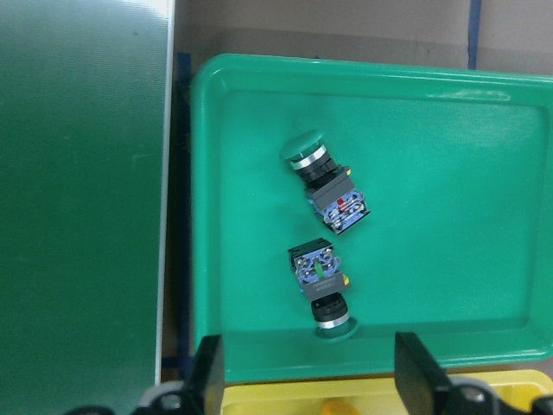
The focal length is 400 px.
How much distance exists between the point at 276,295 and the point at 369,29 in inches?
9.02

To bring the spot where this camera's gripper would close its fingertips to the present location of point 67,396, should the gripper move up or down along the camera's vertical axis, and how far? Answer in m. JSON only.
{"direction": "down", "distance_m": 0.063}

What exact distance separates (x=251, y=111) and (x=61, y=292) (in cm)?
18.2

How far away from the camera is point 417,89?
32.2 cm

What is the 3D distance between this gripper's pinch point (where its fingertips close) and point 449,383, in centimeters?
5.9

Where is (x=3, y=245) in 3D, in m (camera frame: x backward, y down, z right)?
(-0.235, 0.023, -0.161)

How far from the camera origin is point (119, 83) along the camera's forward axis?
23.5 centimetres

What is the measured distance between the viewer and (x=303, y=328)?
1.144ft

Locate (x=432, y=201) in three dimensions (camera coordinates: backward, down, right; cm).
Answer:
(-34.9, -0.5, 13.4)

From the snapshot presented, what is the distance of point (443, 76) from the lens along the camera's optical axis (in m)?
0.313

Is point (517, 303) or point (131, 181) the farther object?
point (517, 303)

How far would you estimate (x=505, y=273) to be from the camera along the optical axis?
1.215 ft

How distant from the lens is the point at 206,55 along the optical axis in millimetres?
304

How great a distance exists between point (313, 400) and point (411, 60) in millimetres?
305

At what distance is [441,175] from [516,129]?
0.080m

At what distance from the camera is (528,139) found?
35.4cm

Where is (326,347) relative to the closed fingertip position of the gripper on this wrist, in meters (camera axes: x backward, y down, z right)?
(-0.186, 0.063, 0.029)

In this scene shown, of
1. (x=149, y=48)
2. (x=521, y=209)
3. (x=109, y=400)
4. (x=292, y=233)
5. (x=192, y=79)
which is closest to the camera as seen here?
(x=149, y=48)

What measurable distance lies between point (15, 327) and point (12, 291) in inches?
0.89

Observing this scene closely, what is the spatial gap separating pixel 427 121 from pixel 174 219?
224 millimetres

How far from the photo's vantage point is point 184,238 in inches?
12.63

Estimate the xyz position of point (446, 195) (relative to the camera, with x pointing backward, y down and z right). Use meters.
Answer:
(-0.350, -0.010, 0.146)

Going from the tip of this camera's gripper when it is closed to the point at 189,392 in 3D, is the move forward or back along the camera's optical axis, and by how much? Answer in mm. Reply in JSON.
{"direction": "back", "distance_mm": 48}

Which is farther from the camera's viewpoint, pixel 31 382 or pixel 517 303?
pixel 517 303

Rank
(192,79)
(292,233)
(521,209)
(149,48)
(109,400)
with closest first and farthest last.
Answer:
1. (149,48)
2. (109,400)
3. (192,79)
4. (292,233)
5. (521,209)

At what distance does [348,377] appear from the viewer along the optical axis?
33.9 cm

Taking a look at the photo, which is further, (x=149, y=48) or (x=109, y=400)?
(x=109, y=400)
